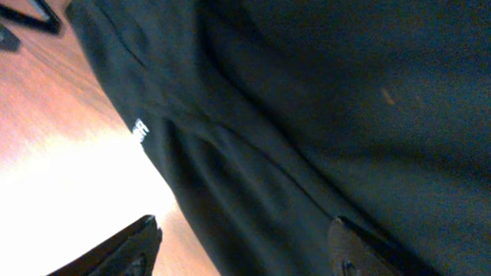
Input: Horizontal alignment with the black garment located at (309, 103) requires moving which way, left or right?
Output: From what I can see, right.
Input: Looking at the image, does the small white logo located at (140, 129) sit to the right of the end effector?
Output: no
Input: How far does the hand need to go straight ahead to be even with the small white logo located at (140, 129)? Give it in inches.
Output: Roughly 5.5 inches.
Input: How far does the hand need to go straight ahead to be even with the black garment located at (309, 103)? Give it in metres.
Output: 0.099 metres or so.
